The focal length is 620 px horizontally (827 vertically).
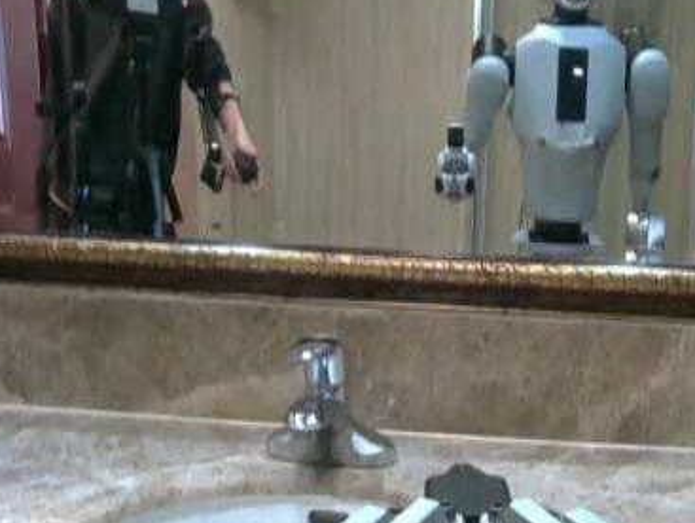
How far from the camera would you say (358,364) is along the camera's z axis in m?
0.792

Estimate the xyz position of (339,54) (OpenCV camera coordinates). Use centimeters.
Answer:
(-2.9, -69.3, 277.0)

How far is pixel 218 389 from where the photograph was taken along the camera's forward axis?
2.724ft

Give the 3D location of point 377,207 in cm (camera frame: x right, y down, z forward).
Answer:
(13.8, -18.4, 275.6)

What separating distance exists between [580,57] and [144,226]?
1091mm

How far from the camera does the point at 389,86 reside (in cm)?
274.8

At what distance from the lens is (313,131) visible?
2.782 meters

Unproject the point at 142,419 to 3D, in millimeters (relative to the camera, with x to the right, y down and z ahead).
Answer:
(-266, 156, 842)

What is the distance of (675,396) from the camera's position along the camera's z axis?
0.723m

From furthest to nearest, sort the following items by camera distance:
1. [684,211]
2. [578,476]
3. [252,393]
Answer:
[684,211]
[252,393]
[578,476]

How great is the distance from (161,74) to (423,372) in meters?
1.070

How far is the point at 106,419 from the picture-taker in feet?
2.773

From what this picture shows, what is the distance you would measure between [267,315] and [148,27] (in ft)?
3.146

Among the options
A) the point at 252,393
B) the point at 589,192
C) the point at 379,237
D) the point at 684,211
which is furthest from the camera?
the point at 379,237

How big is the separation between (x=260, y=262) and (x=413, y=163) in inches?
79.00

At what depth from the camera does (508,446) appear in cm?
74.8

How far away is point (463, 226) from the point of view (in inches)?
104.05

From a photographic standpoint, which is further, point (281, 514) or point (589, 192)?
point (589, 192)

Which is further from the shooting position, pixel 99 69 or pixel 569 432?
pixel 99 69

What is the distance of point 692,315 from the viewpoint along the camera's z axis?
71.5 cm

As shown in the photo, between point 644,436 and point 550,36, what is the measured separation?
0.926m

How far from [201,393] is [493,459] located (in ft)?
1.265

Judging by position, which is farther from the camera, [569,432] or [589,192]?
[589,192]
